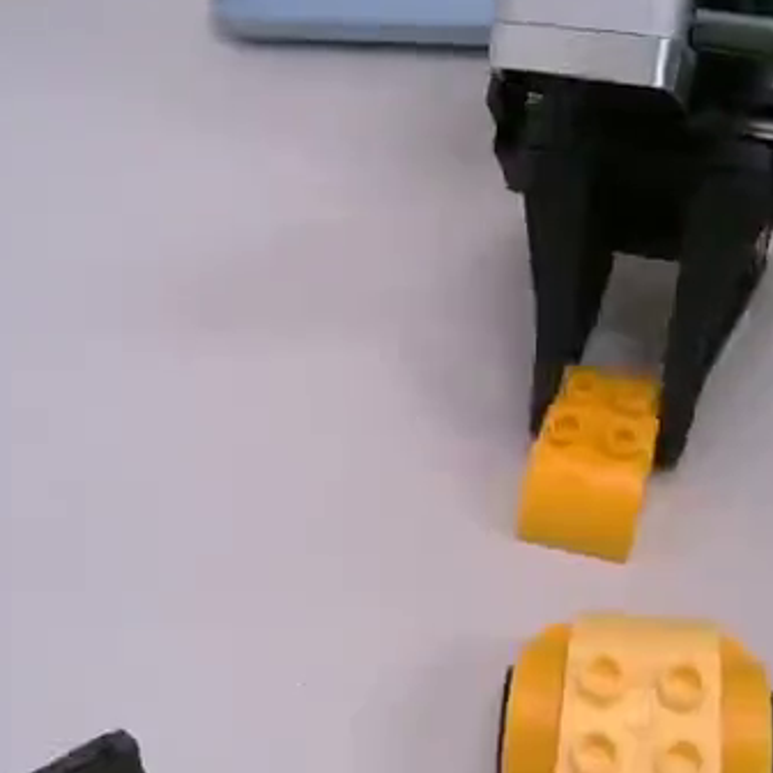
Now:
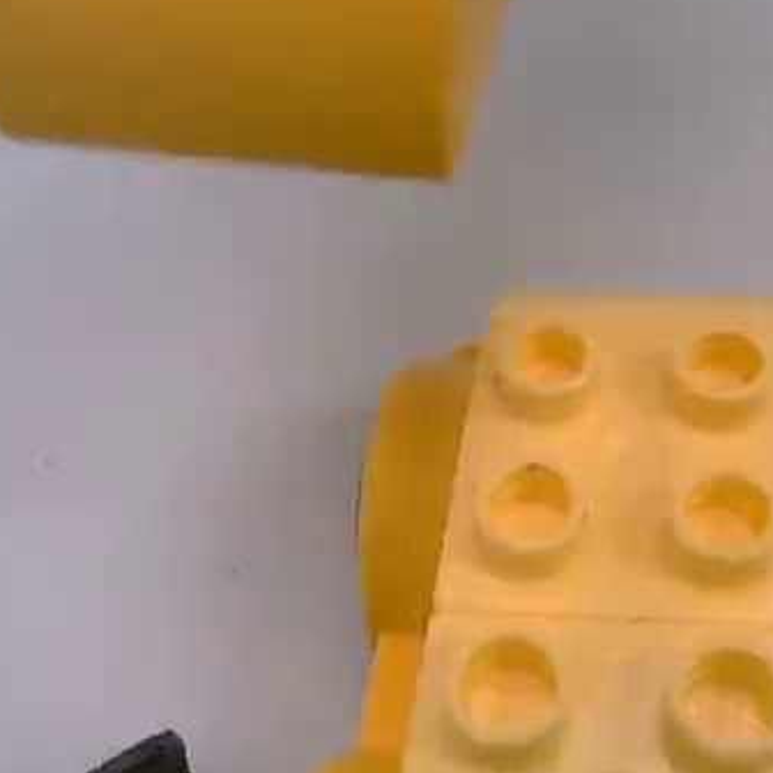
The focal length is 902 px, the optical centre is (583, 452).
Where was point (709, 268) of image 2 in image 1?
[680, 553]
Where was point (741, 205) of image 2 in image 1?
[702, 507]
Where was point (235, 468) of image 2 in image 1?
[398, 682]
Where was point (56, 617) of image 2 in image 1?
out of view
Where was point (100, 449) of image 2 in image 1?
[314, 666]
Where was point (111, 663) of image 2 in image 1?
out of view
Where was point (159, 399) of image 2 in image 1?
[346, 632]
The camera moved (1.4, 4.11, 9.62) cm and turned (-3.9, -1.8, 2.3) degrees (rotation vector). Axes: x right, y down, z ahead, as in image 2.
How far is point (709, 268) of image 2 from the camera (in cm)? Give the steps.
Same point in image 1: (680, 553)
Lens distortion: small
With the camera's turn undone = (680, 553) rotated by (3.9, 1.8, -2.3) degrees = (711, 487)
Disparity in y = 487 − 268 = 219 px
Pixels from centre = 487 − 452 = 35 px
Depth = (focal length × move down − pixels from centre × move ahead) / disparity = (902 × 4.11 − 35 × 9.62) / 219 = (3707.22 − 336.7) / 219 = 3370.52 / 219 = 15.4 cm
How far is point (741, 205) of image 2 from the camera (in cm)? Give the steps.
Same point in image 1: (702, 507)
Lens distortion: small
With the camera's turn undone = (702, 507) rotated by (3.9, 1.8, -2.3) degrees = (732, 440)
Disparity in y = 440 − 205 = 235 px
Pixels from centre = 440 − 452 = -12 px
Depth = (focal length × move down − pixels from centre × move ahead) / disparity = (902 × 4.11 − (-12) × 9.62) / 235 = (3707.22 − (-115.44)) / 235 = 3822.66 / 235 = 16.3 cm
